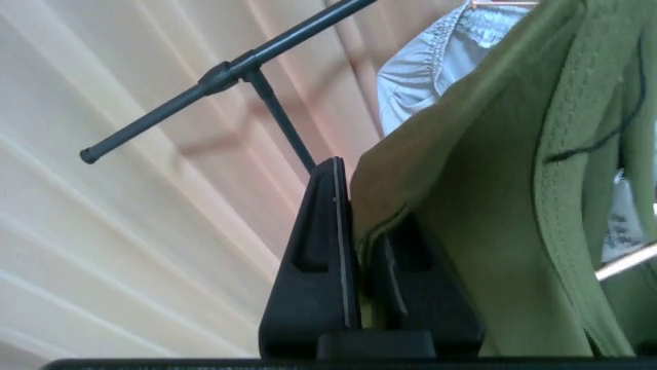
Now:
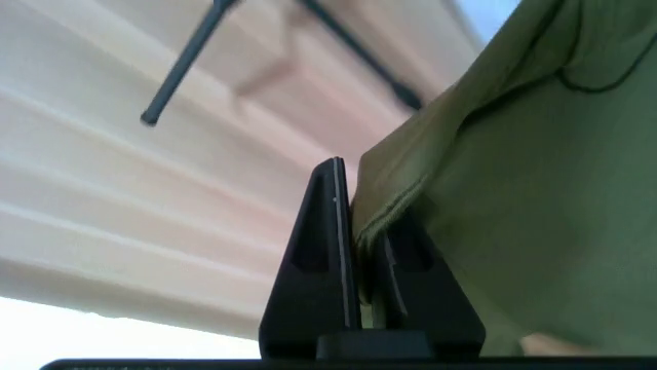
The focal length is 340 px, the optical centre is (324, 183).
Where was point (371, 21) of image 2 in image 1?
[317, 128]
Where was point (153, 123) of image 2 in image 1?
[91, 162]
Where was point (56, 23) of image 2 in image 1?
[18, 35]
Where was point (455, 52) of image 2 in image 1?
hidden
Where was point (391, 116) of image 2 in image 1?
hidden
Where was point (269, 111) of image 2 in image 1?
[206, 175]
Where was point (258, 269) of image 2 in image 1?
[134, 327]
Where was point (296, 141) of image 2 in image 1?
[221, 207]
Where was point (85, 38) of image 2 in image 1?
[44, 58]
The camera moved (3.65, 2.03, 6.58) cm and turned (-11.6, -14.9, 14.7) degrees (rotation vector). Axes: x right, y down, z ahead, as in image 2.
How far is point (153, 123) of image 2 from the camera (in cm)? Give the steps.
Same point in image 1: (91, 162)
Lens distortion: small
Corrected for the turn = (91, 162) rotated by (11.6, 14.9, -14.7) degrees = (194, 142)
Parallax in x = 194 − 153 = 41 px
Pixels from centre = 194 − 324 = -130 px
Depth = (focal length × move right − pixels from centre × move ahead) / parallax = (340 × 3.65 − (-130) × 6.58) / 41 = (1241 − (-855.4)) / 41 = 2096.4 / 41 = 51.1 cm
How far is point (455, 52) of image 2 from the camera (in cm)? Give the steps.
Same point in image 1: hidden, so can't triangulate
Depth by eye ≈ 69.0 cm
